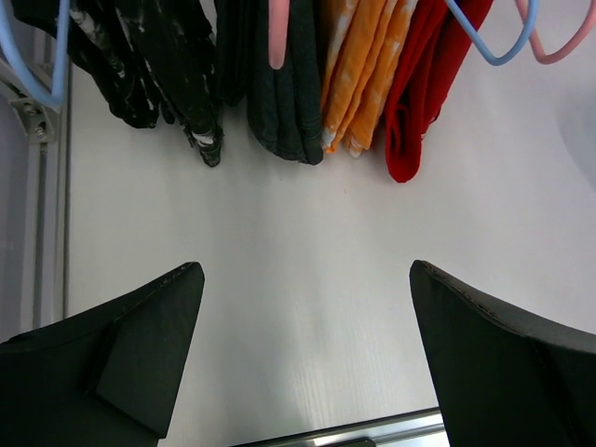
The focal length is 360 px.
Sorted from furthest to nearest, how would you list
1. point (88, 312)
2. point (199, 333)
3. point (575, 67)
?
point (575, 67) → point (199, 333) → point (88, 312)

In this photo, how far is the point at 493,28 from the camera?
1.884 ft

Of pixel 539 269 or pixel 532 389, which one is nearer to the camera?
pixel 532 389

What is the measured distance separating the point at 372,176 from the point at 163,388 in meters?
0.418

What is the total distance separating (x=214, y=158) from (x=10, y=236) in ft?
0.837

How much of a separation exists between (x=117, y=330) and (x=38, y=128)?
48.2 centimetres

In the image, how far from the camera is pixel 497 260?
0.466 metres

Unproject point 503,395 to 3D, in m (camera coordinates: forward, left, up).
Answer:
(0.079, -0.044, -0.037)

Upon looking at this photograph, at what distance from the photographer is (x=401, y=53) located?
0.310 metres

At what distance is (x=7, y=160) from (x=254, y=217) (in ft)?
1.001

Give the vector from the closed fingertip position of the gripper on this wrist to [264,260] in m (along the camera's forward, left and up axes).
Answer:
(0.301, 0.048, -0.025)

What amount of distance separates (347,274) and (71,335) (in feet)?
1.284

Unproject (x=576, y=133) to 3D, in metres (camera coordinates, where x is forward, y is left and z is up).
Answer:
(0.527, -0.402, 0.133)

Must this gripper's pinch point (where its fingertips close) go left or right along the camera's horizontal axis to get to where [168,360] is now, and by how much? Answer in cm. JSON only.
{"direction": "left", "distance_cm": 4.4}

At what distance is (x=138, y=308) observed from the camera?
96 millimetres

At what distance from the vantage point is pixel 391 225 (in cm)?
47.1

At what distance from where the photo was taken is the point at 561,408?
0.061 meters

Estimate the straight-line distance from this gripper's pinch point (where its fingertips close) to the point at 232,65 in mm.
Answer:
281

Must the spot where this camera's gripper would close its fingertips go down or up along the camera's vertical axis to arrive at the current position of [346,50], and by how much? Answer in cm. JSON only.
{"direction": "up", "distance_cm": 17.0}

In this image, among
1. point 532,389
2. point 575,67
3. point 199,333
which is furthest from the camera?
point 575,67

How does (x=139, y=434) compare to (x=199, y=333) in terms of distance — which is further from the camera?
(x=199, y=333)

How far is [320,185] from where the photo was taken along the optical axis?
0.482 m

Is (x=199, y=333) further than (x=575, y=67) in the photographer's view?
No

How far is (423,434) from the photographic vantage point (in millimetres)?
404

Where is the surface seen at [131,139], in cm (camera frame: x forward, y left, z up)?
(48.5, 22.9, 11.4)

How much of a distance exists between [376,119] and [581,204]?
1.115 feet

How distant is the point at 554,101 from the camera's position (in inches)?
21.31
